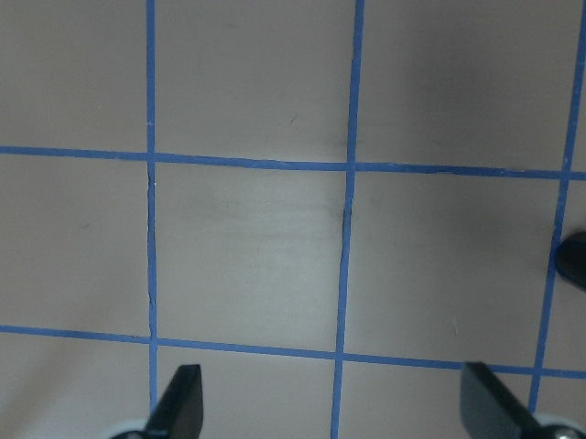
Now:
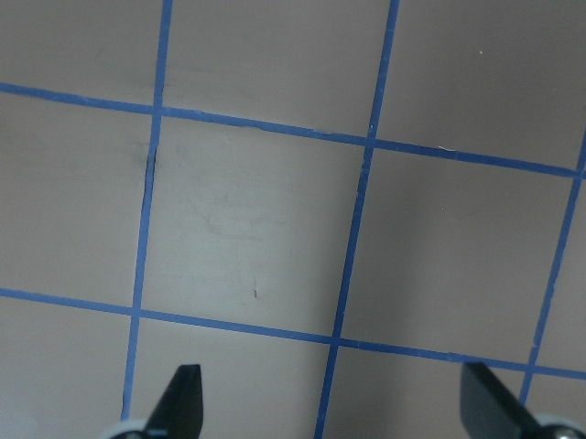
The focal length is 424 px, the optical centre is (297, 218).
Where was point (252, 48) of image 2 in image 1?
[441, 98]
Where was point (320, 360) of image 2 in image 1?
[523, 391]
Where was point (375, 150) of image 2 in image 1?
[571, 182]
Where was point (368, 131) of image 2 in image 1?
[563, 164]
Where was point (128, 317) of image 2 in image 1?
[332, 361]
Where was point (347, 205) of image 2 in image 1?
[544, 238]
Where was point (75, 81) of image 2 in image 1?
[272, 148]
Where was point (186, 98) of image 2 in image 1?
[378, 152]
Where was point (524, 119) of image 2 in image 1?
out of view
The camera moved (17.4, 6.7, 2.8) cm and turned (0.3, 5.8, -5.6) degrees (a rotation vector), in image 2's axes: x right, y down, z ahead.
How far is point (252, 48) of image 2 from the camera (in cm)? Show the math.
Same point in image 1: (441, 98)
Lens distortion: small
With the camera's turn undone = (441, 98) rotated by (-0.3, -5.8, 5.6) degrees = (405, 116)
Shift in x = 405 − 252 = 153 px
Pixels from centre = 405 − 297 = 108 px
Depth = (focal length × move right − pixels from centre × move ahead) ÷ shift = (424 × 17.4 − 108 × 2.8) ÷ 153 = (7377.6 − 302.4) ÷ 153 = 7075.2 ÷ 153 = 46.2 cm
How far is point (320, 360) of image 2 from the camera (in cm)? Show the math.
Same point in image 1: (523, 391)
Lens distortion: small
With the camera's turn undone = (523, 391) rotated by (-0.3, -5.8, 5.6) degrees = (454, 404)
Shift in x = 454 − 320 = 134 px
Pixels from centre = 454 − 297 = 157 px
Depth = (focal length × move right − pixels from centre × move ahead) ÷ shift = (424 × 17.4 − 157 × 2.8) ÷ 134 = (7377.6 − 439.6) ÷ 134 = 6938 ÷ 134 = 51.8 cm
